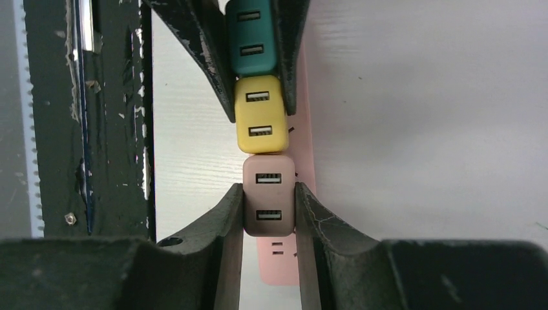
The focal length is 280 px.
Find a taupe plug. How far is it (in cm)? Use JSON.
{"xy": [269, 193], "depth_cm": 13.5}
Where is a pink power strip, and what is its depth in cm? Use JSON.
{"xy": [278, 261], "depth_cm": 18.9}
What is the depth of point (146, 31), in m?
0.236
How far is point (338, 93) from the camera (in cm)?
21.4
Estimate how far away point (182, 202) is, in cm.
24.6
